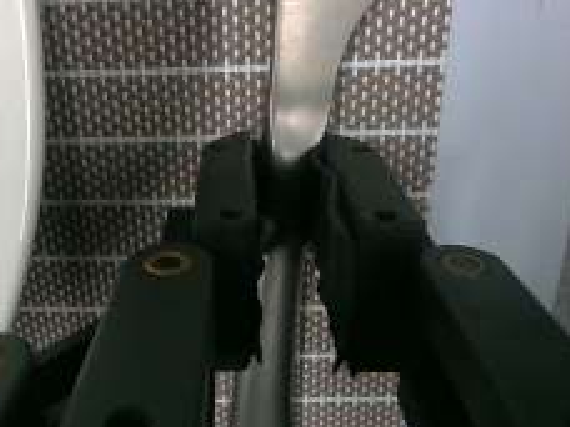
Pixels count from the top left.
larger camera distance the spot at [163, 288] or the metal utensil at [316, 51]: the metal utensil at [316, 51]
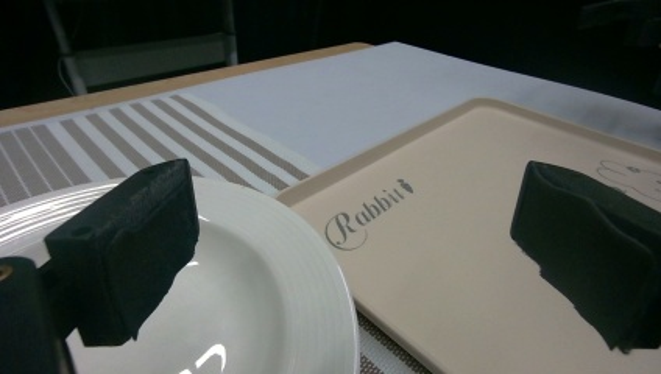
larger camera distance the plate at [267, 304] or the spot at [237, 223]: the spot at [237, 223]
